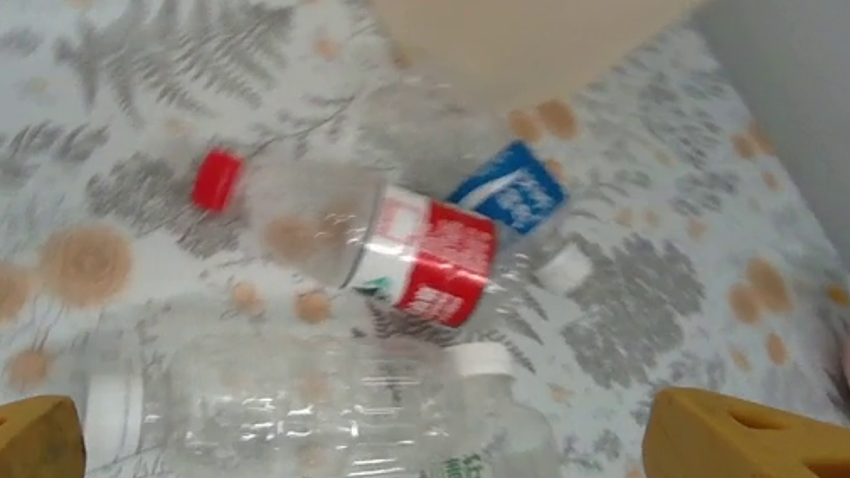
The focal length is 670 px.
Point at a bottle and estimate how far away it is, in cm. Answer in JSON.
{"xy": [243, 409], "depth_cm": 28.2}
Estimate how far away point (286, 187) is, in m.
0.386
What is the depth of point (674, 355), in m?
0.450
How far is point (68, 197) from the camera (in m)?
0.331
